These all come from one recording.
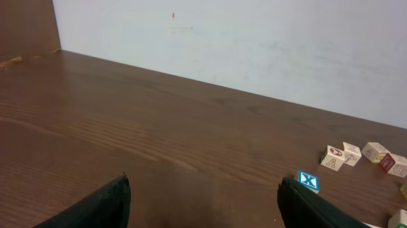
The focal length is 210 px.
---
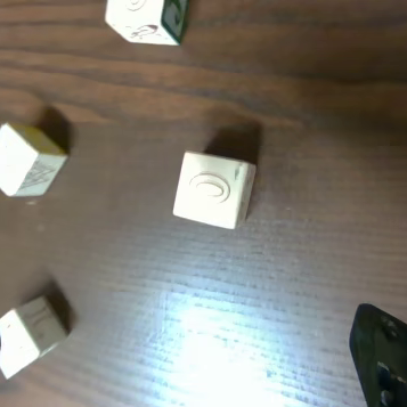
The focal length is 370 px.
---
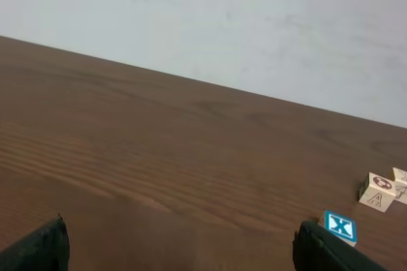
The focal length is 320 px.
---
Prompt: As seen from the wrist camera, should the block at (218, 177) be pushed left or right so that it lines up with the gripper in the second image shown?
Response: Left.

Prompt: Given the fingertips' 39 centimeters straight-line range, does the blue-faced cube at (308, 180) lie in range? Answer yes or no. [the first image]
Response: Yes.

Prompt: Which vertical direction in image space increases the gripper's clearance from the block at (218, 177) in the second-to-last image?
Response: Down.

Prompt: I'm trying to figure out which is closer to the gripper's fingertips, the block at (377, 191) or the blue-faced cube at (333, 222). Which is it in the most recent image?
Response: The blue-faced cube.

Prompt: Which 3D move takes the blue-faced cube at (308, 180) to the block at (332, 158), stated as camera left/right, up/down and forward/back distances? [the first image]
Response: 7.6 centimeters right, 1.9 centimeters up and 6.5 centimeters forward.

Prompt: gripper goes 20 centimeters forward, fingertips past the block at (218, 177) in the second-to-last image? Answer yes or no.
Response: Yes.

